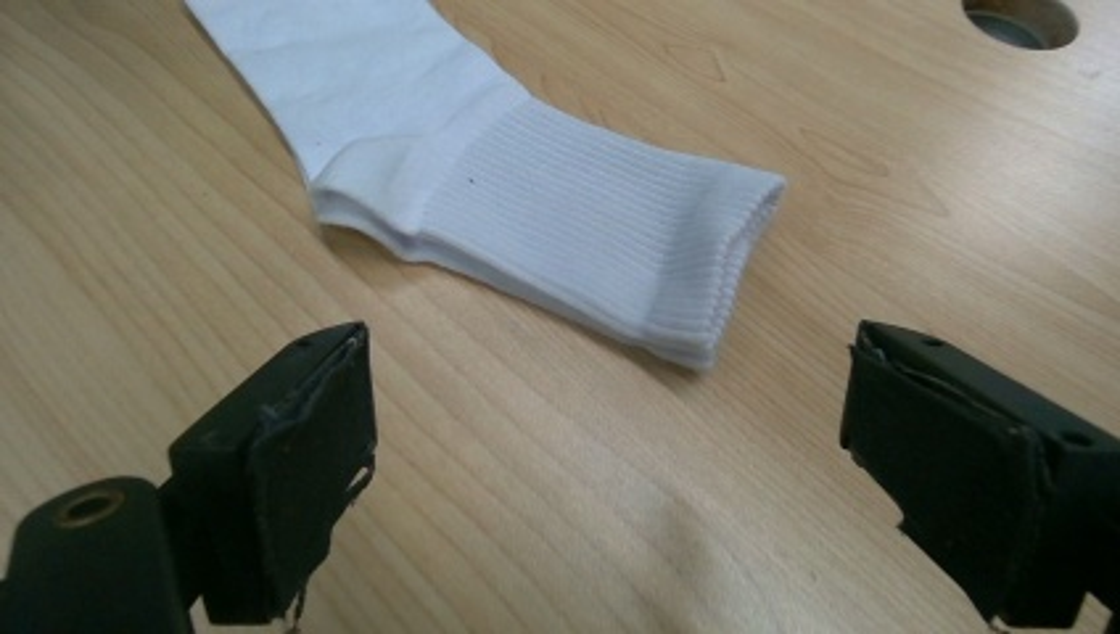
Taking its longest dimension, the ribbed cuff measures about 0.102 meters.
